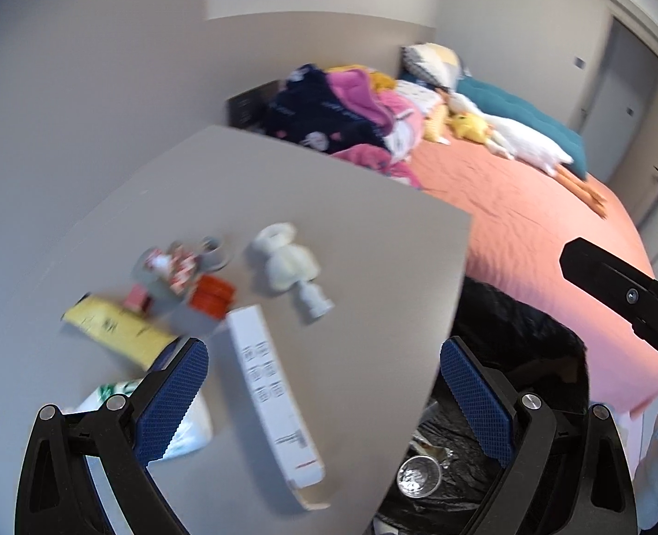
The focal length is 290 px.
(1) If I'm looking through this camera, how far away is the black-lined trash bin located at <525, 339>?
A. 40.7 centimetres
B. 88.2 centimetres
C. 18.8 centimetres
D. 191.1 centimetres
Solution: A. 40.7 centimetres
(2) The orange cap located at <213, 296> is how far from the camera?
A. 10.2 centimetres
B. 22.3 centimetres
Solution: B. 22.3 centimetres
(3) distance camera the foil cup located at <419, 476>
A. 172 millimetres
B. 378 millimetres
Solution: B. 378 millimetres
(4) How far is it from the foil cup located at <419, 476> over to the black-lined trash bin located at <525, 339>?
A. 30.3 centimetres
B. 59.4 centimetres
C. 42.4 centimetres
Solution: A. 30.3 centimetres
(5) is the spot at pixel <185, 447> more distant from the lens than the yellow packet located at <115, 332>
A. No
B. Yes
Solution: A. No
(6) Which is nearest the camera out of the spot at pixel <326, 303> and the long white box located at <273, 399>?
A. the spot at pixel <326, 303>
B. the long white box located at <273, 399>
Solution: B. the long white box located at <273, 399>
